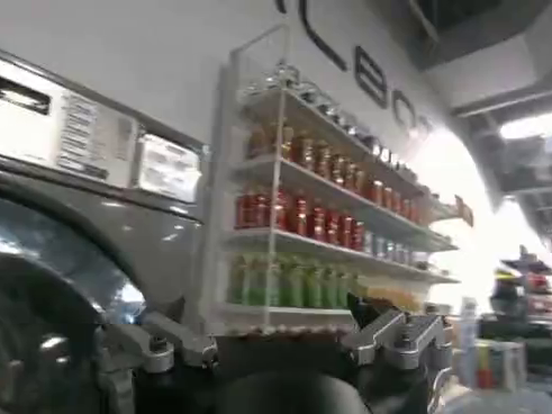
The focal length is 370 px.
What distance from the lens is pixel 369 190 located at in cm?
234.7

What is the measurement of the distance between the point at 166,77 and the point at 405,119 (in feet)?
9.339

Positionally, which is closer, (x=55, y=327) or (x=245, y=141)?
(x=55, y=327)

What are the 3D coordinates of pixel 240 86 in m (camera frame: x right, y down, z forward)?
(-0.179, -0.591, 1.827)

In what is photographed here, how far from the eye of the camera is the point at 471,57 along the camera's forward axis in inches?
159.02

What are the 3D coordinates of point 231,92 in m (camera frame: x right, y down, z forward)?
(-0.223, -0.558, 1.824)

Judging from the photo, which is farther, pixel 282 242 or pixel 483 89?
pixel 483 89

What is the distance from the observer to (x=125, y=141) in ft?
1.638

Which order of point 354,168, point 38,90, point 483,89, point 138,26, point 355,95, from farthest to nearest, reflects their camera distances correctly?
point 483,89 > point 355,95 > point 354,168 > point 138,26 > point 38,90

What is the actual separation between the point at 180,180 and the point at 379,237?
93.34 inches

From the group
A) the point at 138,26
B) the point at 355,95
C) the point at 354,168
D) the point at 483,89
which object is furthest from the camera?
the point at 483,89

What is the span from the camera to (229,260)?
1.724 metres

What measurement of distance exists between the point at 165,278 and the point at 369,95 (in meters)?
3.052

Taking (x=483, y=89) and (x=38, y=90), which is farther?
(x=483, y=89)

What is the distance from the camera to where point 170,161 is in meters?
0.562

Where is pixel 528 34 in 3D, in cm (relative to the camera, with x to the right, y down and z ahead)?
(239.9, -163.9, 370.8)

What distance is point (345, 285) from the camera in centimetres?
197.0

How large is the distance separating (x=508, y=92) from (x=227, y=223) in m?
4.640

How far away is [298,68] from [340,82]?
1.773ft

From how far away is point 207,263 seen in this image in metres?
1.670

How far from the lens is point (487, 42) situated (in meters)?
3.909

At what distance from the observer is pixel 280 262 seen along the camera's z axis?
1738 mm

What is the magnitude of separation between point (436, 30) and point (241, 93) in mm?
3498
